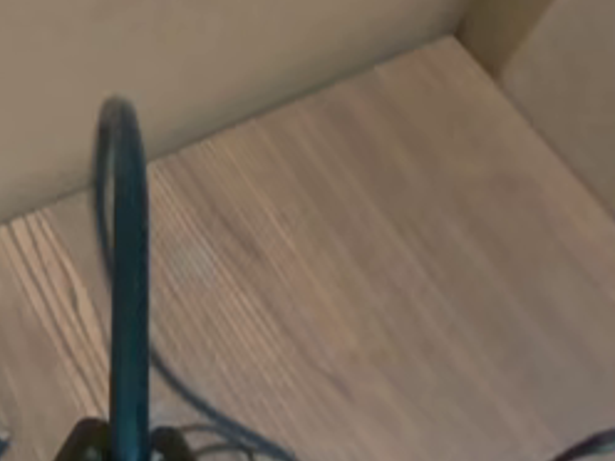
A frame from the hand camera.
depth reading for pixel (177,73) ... 54 centimetres.
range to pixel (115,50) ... 48 centimetres.
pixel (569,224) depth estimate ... 65 centimetres.
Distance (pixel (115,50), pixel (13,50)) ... 7 centimetres.
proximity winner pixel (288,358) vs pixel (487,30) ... Pixel (288,358).
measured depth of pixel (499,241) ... 63 centimetres.
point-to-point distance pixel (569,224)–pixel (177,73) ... 32 centimetres.
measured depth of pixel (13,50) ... 42 centimetres.
